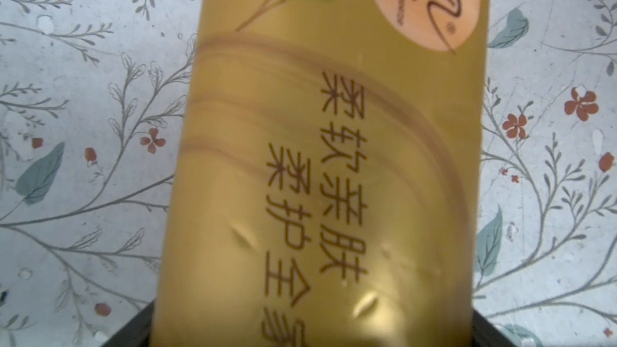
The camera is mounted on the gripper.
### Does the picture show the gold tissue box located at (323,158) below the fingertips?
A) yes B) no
B) no

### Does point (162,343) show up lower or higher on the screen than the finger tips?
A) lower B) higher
A) lower

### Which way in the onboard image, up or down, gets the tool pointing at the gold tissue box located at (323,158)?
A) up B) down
A) up

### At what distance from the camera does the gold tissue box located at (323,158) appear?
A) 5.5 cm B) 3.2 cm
A) 5.5 cm

